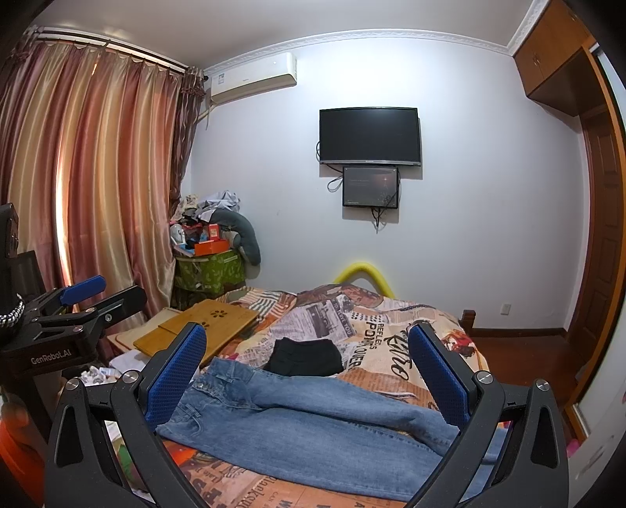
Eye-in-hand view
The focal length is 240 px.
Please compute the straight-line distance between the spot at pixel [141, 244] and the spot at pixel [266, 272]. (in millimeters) Looks like 1088 mm.
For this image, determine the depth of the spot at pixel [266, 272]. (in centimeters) Depth: 208 cm.
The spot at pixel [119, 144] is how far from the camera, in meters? Estimated at 1.30 m.
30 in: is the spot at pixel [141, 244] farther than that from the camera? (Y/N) Y
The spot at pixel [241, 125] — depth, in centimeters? The depth is 189 cm.
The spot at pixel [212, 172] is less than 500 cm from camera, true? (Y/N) Y
